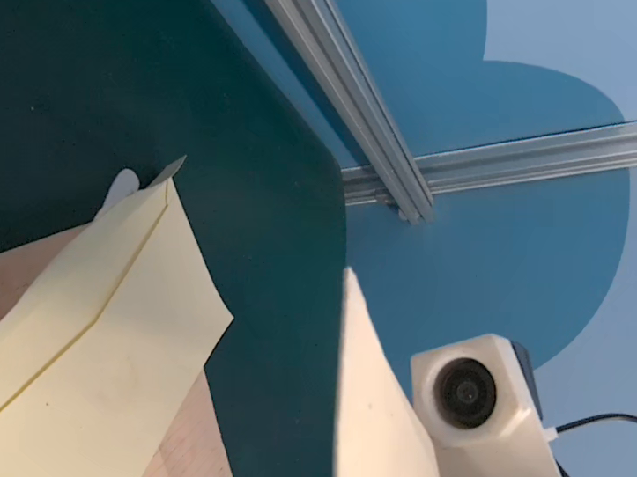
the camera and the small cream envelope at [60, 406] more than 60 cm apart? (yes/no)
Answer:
No
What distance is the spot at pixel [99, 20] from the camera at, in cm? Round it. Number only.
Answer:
34
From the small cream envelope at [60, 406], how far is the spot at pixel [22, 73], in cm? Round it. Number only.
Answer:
14
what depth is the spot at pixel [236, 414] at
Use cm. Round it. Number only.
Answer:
42
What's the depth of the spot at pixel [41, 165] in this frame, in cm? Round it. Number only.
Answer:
29
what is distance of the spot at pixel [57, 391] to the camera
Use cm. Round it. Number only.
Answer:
27
